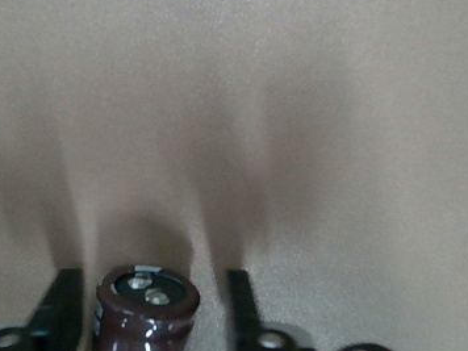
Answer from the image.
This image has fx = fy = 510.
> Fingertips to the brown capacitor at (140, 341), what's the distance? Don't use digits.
Three centimetres.
